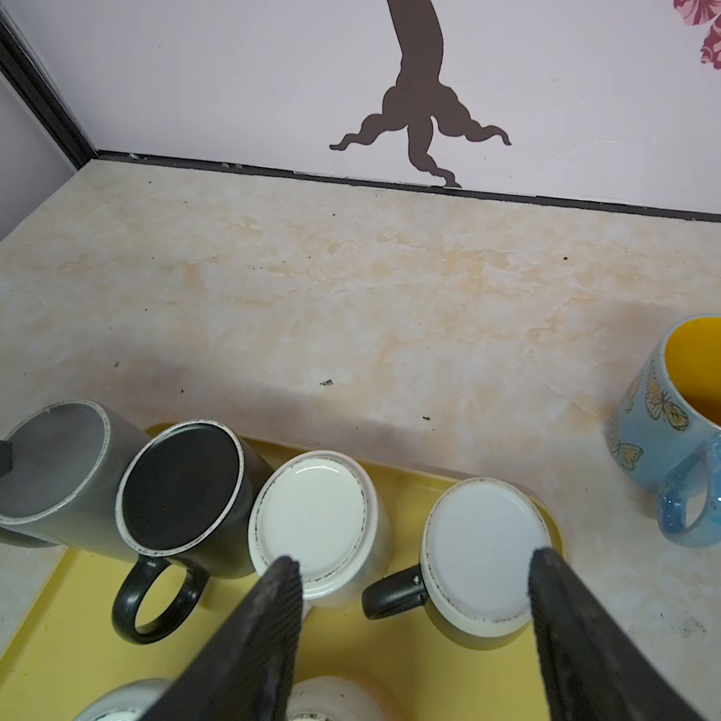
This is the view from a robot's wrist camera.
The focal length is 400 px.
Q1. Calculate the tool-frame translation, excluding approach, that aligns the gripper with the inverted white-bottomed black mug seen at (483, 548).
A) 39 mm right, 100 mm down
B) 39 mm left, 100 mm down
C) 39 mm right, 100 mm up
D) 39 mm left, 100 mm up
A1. A)

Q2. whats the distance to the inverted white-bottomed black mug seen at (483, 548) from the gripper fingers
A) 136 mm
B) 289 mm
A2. A)

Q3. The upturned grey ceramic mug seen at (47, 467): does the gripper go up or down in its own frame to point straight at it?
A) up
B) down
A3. B)

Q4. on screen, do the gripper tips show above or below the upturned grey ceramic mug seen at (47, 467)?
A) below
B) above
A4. A)

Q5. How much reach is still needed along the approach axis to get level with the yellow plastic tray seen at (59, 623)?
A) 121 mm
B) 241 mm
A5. A)

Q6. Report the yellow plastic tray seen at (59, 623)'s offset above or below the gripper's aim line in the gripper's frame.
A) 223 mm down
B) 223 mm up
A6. A)

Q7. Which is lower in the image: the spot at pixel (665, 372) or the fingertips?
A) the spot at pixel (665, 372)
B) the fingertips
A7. B)

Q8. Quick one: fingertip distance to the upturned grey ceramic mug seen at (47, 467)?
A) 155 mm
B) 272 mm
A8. B)

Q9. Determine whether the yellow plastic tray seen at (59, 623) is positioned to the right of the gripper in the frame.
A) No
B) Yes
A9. A)

